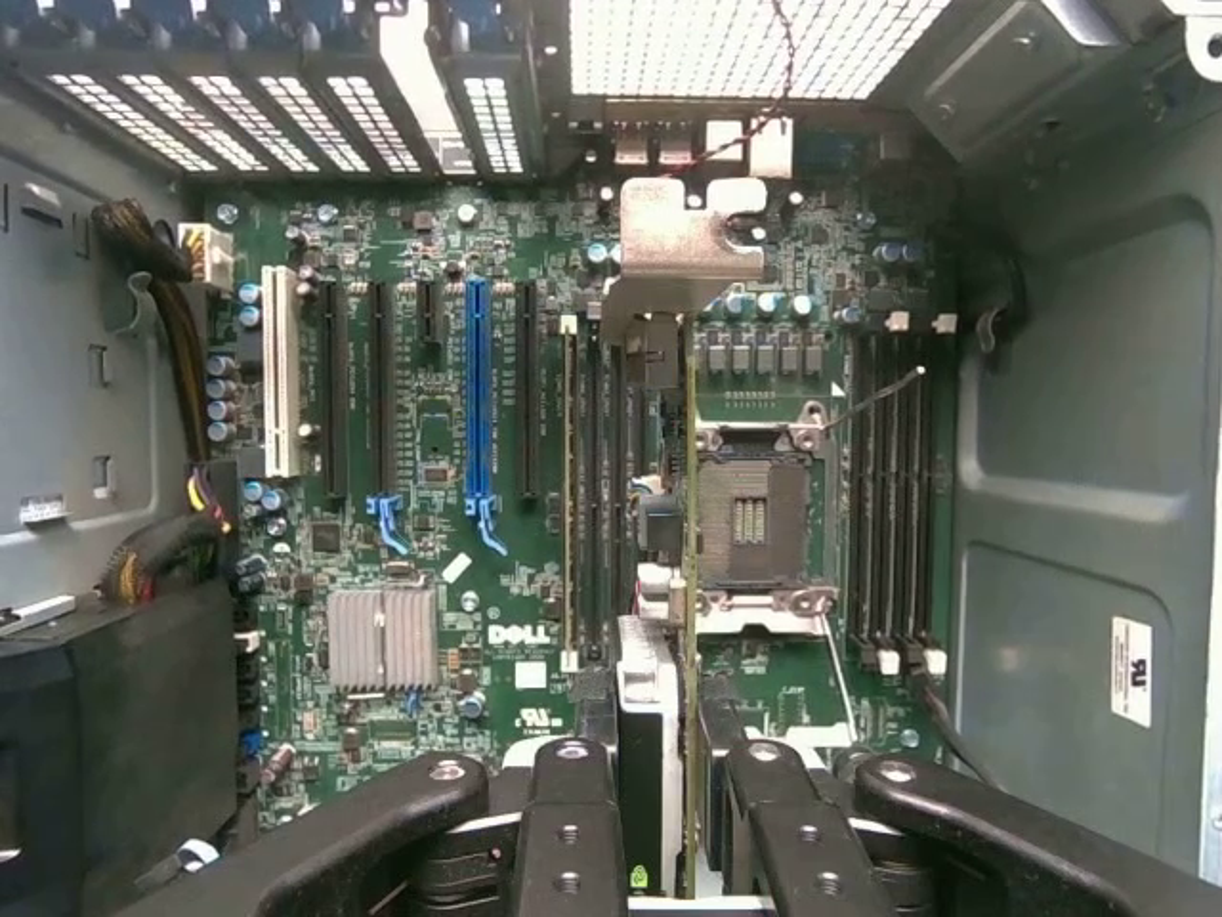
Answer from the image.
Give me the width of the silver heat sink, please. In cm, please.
4.5 cm

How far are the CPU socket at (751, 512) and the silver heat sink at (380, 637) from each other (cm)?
16.5 cm

